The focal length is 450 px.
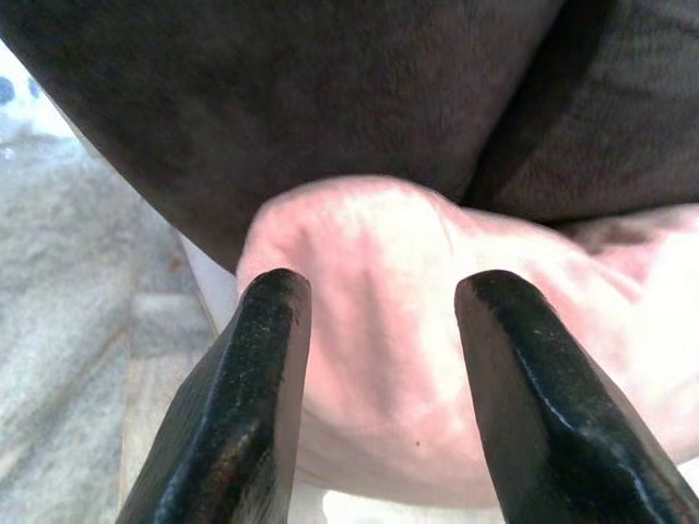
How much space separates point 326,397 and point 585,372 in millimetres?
134

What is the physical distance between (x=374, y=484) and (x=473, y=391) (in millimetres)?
169

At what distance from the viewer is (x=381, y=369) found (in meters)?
0.173

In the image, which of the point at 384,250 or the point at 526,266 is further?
the point at 526,266

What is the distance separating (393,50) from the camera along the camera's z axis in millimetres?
165

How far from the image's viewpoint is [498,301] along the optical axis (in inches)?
3.20

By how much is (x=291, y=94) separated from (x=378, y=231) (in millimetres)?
69

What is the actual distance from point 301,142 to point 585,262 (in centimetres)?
14.3

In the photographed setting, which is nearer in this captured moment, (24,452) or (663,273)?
(663,273)

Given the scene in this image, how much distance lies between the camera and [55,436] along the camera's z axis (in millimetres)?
426

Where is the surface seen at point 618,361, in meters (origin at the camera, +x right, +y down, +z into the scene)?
(0.116, 0.045, 0.189)

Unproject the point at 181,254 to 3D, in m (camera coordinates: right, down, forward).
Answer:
(-0.201, -0.004, 0.517)

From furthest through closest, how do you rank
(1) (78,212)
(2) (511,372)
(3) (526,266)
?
(1) (78,212) > (3) (526,266) > (2) (511,372)

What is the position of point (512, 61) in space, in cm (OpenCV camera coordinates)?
(6.4, -7.9, 17.4)

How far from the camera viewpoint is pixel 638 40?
0.508ft

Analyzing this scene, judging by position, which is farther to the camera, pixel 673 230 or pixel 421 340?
pixel 673 230

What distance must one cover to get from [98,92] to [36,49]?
2.3 cm

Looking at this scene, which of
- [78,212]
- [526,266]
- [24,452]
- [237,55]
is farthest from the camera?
[78,212]

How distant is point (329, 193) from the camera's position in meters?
0.163

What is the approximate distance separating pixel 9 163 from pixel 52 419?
33.4cm

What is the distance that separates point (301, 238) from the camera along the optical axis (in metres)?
0.159

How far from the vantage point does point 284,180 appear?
234 millimetres

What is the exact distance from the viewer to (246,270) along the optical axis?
163 millimetres
